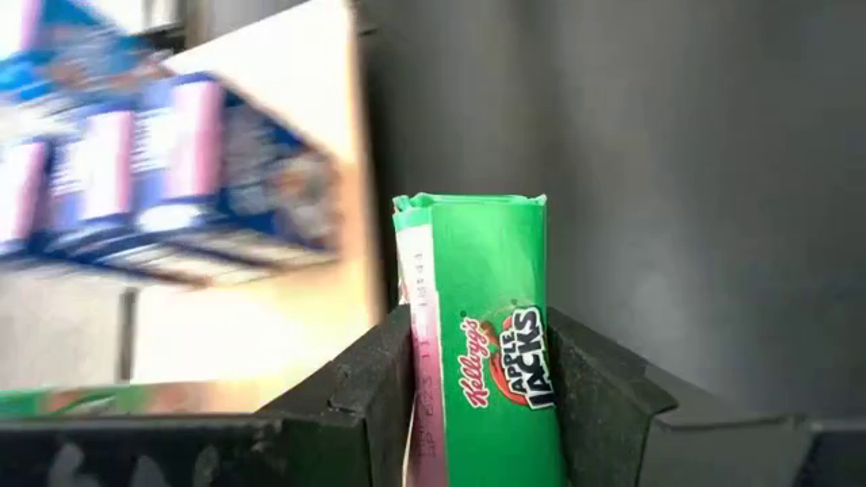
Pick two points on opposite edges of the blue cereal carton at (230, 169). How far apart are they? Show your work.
Real size: about 10.9 cm
Edges: (136, 162), (333, 177)
Size in pixels = sqrt((333 - 136)^2 + (177 - 162)^2) = 198 px
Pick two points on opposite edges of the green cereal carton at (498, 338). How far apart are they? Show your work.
Real size: about 2.5 cm
Edges: (415, 344), (544, 336)
Size in pixels = sqrt((544 - 415)^2 + (344 - 336)^2) = 129 px
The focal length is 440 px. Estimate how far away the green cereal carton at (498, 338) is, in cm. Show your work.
Depth = focal length * real size / size in pixels = 440 * 2.5 / 129 = 8.5 cm
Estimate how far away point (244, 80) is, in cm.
35.5
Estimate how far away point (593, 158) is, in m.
0.305
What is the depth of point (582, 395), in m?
0.078
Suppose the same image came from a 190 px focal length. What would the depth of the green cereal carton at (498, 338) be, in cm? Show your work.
Depth = focal length * real size / size in pixels = 190 * 2.5 / 129 = 3.7 cm
